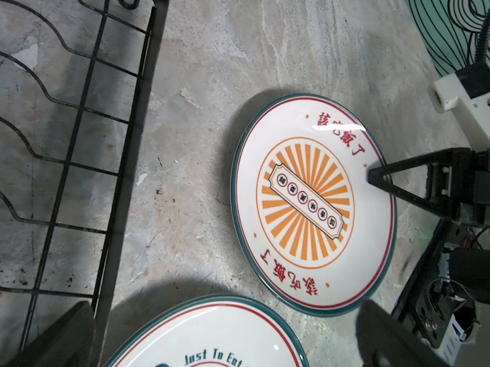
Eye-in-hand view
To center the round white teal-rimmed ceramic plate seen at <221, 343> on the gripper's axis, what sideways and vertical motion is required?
The alignment correction needed for the round white teal-rimmed ceramic plate seen at <221, 343> in the tool frame is 0.3 cm left and 13.6 cm down.

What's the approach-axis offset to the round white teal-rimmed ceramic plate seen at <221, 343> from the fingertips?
The round white teal-rimmed ceramic plate seen at <221, 343>: 6.7 cm.

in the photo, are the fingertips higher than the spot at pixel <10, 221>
No.

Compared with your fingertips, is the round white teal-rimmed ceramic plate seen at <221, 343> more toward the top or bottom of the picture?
The round white teal-rimmed ceramic plate seen at <221, 343> is closer to the bottom edge than the fingertips.

